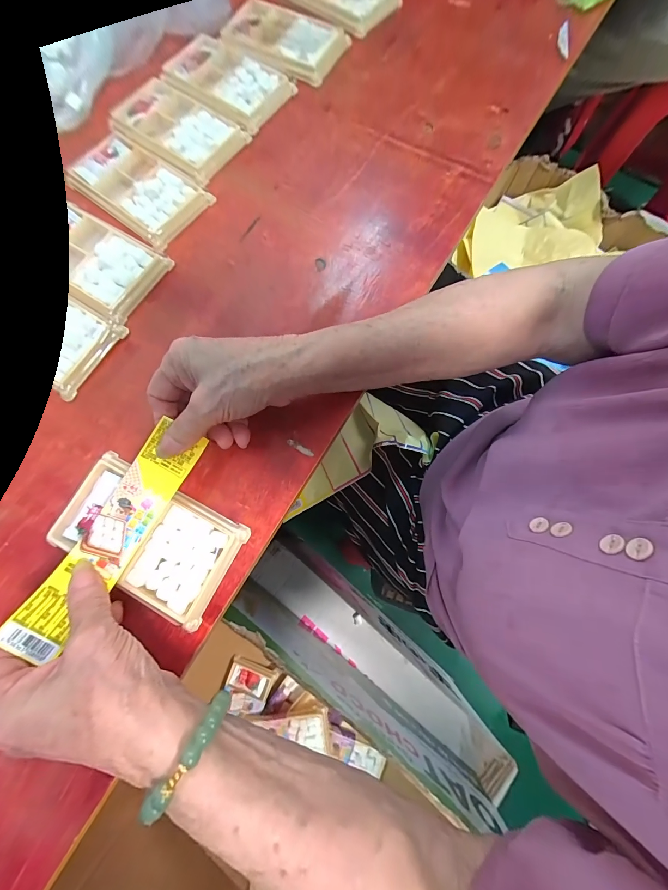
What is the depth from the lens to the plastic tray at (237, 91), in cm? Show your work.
Opposite edges: (182, 49), (278, 110)
Actual size across the line of sight ~ 12.1 cm
Size in pixels = sqrt((278 - 182)**2 + (110 - 49)**2) = 114 px
Focal length ~ 330 px
Depth = focal length * actual size / size in pixels = 330 * 12.1 / 114 = 35.0 cm
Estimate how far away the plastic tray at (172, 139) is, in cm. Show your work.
Opposite edges: (127, 98), (227, 163)
Actual size across the line of sight ~ 12.3 cm
Size in pixels = sqrt((227 - 127)**2 + (163 - 98)**2) = 119 px
Depth = focal length * actual size / size in pixels = 330 * 12.3 / 119 = 34.1 cm
